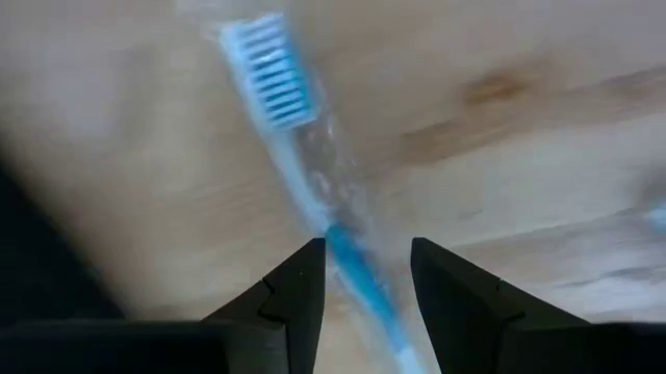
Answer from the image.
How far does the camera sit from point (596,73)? 9.3 cm
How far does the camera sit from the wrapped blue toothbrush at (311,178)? 11.8 cm
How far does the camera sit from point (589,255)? 12.2 cm
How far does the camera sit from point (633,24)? 8.7 cm
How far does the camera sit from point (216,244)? 13.7 cm
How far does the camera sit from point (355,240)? 12.9 cm
